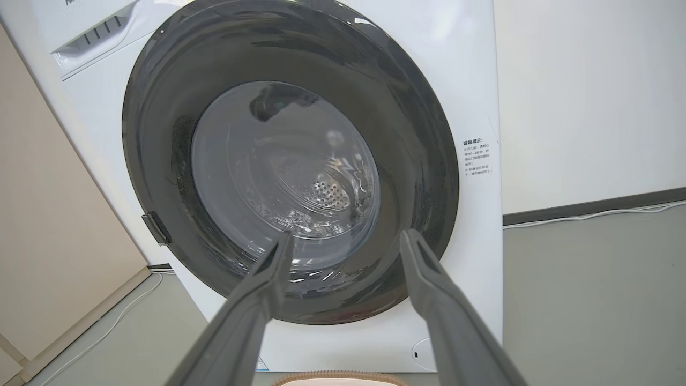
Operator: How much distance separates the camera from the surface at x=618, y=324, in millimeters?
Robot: ~518 millimeters
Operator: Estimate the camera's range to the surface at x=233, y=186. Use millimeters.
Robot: ~438 millimeters
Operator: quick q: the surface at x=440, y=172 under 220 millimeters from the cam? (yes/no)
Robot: no
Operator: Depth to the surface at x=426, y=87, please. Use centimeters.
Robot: ~26.9 centimeters
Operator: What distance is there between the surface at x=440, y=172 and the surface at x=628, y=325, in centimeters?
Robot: ~60.3 centimeters
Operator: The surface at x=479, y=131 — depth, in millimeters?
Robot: ~312 millimeters
